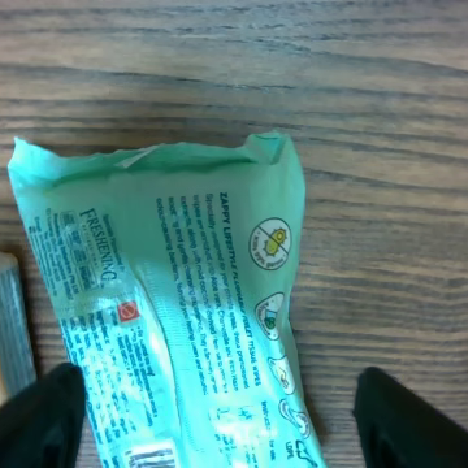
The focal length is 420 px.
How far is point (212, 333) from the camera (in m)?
0.113
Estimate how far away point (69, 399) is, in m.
0.086
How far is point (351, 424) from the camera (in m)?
0.152
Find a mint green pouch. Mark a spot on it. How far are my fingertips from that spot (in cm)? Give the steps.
Where the fingertips would meet: pixel (223, 387), depth ≈ 9.5 cm
Mint green pouch: pixel (163, 222), depth ≈ 10.3 cm
Forward = object depth - fingertip depth = 10.3 - 9.5 = 0.8 cm
Right of the fingertips ≈ -1.5 cm
Down from the fingertips ≈ -3.7 cm
Straight-line distance = sqrt(forward^2 + right^2 + down^2) = sqrt(0.8^2 + (-1.5)^2 + (-3.7)^2) = 4.1 cm
